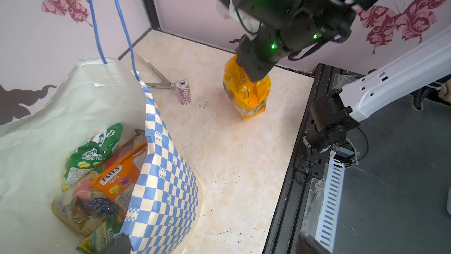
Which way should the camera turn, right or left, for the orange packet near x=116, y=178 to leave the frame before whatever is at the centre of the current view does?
Right
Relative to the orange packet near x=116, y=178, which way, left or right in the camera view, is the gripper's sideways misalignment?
Right
